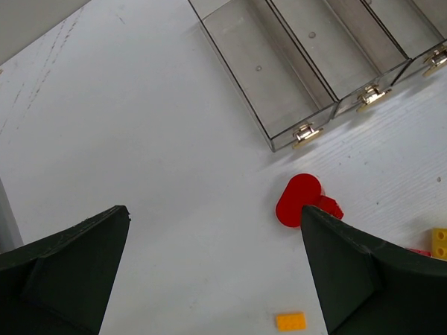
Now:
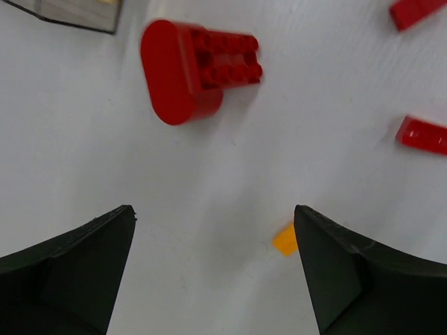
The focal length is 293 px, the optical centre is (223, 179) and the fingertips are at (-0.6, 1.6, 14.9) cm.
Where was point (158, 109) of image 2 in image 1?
[278, 211]
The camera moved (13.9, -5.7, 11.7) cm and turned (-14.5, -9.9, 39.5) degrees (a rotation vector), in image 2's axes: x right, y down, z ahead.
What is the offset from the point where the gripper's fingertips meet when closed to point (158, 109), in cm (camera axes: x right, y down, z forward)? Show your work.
Same point in image 1: (278, 211)
Lens distortion: small
With the camera's turn undone = (278, 211) rotated by (14.5, 9.9, -39.5) degrees = (313, 78)
Disparity in x = 313 − 158 = 155 px
Pixels from centre = 313 − 223 = 90 px
Depth = (focal length × move right − pixels from centre × move ahead) ÷ disparity = (293 × 13.9 − 90 × 11.7) ÷ 155 = (4072.7 − 1053) ÷ 155 = 3019.7 ÷ 155 = 19.5 cm
Right of the camera = (x − centre x) × depth ÷ focal length = (158 − 223) × 19.5 ÷ 293 = -4.3 cm
Down from the camera = (y − centre y) × depth ÷ focal length = (109 − 179) × 19.5 ÷ 293 = -4.7 cm
From the fingertips = (right, down, depth) − fingertips = (-4.3, -4.7, 19.5) − (-0.6, 1.6, 14.9) = (-3.7, -6.3, 4.6) cm
Between the fingers? no
